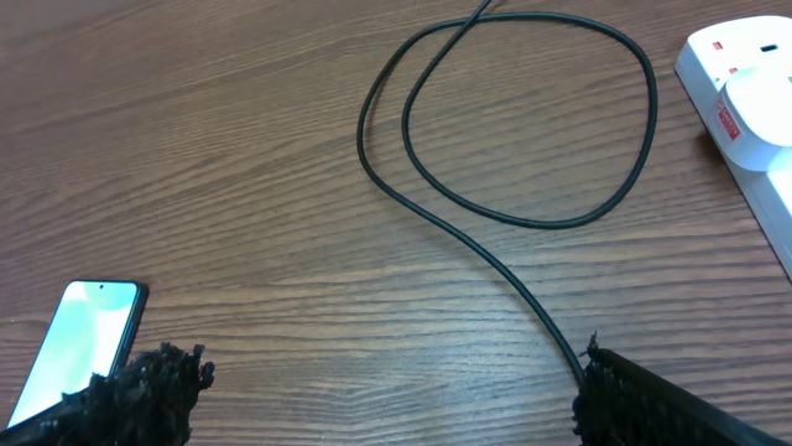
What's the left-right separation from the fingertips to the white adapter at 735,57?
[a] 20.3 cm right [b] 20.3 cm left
[a] 20.3 cm right
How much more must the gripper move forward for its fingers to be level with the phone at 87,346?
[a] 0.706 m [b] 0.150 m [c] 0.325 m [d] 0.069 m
[b] 0.150 m
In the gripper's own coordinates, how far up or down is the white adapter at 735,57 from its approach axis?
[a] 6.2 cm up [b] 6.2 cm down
[a] 6.2 cm up
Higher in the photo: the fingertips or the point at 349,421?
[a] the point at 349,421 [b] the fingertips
[b] the fingertips
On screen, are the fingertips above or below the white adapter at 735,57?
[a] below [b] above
[a] below
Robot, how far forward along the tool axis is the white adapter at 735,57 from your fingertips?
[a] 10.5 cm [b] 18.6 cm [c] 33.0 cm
[b] 18.6 cm
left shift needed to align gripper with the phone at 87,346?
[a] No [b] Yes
[b] Yes
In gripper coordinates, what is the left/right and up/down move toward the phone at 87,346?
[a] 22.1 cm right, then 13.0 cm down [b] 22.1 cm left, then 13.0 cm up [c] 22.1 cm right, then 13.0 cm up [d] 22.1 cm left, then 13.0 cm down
[d] 22.1 cm left, then 13.0 cm down
